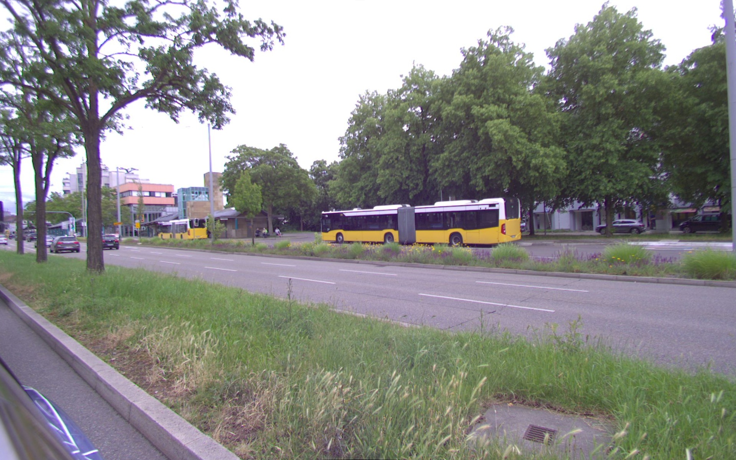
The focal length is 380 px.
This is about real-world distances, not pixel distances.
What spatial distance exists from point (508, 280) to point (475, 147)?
59.5 ft

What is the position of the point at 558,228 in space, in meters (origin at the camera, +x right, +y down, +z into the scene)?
(28.15, -0.07, 54.91)

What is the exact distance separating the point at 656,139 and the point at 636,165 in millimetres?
4699

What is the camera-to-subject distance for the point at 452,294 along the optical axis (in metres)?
9.08

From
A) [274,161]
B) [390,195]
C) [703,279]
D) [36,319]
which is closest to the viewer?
[36,319]

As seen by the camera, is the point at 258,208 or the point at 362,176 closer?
the point at 258,208

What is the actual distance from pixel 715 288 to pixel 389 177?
24453 millimetres

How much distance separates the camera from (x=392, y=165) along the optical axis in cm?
3539

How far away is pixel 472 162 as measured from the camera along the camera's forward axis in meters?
27.0

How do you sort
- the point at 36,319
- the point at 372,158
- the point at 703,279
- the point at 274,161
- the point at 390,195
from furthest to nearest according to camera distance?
the point at 274,161
the point at 372,158
the point at 390,195
the point at 703,279
the point at 36,319

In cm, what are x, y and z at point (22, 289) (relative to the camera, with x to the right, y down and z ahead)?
(-885, 153, 996)

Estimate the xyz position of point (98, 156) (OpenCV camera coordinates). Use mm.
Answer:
(-7937, -2104, 11518)

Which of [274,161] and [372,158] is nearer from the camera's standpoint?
[372,158]

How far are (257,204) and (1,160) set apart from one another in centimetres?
1525

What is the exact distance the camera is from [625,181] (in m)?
24.7

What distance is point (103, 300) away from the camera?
254 inches

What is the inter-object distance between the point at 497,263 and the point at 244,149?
148 feet

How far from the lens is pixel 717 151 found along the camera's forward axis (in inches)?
1056

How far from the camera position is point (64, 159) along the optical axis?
58.5 ft

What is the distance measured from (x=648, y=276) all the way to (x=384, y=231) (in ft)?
66.0

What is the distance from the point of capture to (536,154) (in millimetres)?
23804

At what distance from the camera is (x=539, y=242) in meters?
24.9
